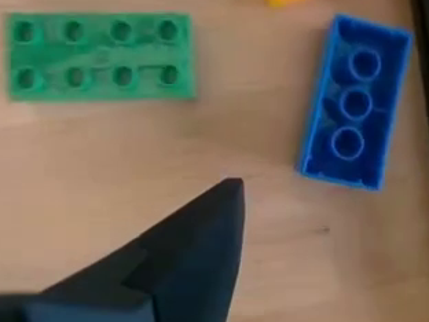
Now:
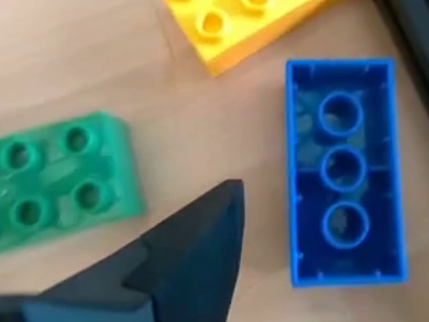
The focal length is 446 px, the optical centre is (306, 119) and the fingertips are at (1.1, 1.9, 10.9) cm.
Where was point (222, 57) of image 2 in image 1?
out of view
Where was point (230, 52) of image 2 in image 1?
out of view
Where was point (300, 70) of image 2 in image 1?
[344, 24]
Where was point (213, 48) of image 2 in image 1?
out of view
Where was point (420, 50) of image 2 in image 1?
out of view
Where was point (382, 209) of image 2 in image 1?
[375, 139]
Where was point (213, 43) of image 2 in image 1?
out of view
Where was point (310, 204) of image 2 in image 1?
[326, 123]
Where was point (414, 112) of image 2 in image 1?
[414, 74]
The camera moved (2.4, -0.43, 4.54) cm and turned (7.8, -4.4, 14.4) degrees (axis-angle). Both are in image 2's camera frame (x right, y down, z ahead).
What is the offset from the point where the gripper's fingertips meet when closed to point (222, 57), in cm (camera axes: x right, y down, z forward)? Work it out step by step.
Match in image 1: out of view, so can't triangulate
Depth by eye ~ 13.8 cm
Right of the camera = (x - centre x) * depth / focal length = (222 - 306) * 13.8 / 446 = -2.6 cm
Down from the camera = (y - centre y) * depth / focal length = (57 - 119) * 13.8 / 446 = -1.9 cm
From the fingertips = (right, down, depth) - fingertips = (-2.6, -1.9, 13.8) - (1.1, 1.9, 10.9) = (-3.7, -3.8, 2.9) cm
If I closed now, would that point be between the fingertips? no
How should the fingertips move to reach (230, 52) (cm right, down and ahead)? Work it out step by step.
Match in image 1: out of view, so can't triangulate
Depth by eye ~ 14.1 cm
Right of the camera = (x - centre x) * depth / focal length = (230 - 306) * 14.1 / 446 = -2.4 cm
Down from the camera = (y - centre y) * depth / focal length = (52 - 119) * 14.1 / 446 = -2.1 cm
From the fingertips = (right, down, depth) - fingertips = (-2.4, -2.1, 14.1) - (1.1, 1.9, 10.9) = (-3.5, -4.0, 3.2) cm
If I closed now, would that point be between the fingertips? no
